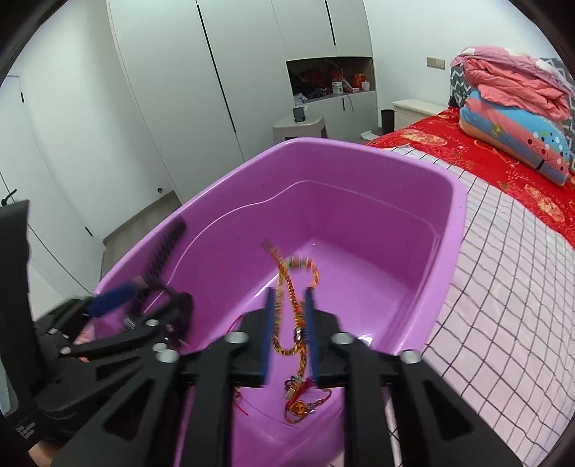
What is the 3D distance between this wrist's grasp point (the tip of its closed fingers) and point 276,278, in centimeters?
22.8

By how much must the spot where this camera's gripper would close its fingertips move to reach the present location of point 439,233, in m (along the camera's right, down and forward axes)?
(0.153, -0.048, 0.059)

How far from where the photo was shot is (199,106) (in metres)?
1.055

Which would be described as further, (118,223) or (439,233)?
(118,223)

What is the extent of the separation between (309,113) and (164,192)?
4.541ft

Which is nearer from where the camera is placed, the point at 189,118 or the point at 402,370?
the point at 402,370

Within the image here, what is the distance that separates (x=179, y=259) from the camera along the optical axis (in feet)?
0.776

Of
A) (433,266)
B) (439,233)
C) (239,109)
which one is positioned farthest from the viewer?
(239,109)

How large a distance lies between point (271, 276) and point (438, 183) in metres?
0.276

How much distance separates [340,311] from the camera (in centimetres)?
29.8

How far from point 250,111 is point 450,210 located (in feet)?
4.759

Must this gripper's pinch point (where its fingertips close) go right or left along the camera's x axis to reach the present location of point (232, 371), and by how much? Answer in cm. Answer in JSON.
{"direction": "left", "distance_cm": 2.1}

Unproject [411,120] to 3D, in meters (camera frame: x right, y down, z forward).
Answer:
(0.923, -0.939, 1.283)

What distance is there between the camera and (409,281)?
276 mm

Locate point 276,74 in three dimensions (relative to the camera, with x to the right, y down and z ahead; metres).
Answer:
(-0.086, -1.155, 1.164)

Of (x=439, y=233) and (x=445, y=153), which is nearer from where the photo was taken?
(x=439, y=233)

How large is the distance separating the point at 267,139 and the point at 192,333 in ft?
4.765

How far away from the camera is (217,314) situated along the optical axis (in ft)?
1.000

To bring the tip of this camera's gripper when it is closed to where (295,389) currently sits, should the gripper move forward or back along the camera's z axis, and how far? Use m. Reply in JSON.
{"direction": "forward", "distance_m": 0.101}

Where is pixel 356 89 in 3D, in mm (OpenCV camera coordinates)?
(648, -1491, 1669)

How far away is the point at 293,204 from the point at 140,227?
178.5 centimetres

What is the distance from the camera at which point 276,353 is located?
0.893 ft

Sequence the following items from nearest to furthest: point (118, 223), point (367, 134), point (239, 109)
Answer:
point (239, 109), point (118, 223), point (367, 134)

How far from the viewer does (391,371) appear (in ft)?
0.214

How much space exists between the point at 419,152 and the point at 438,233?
0.552 meters

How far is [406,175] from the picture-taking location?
211 mm

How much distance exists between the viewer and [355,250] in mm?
340
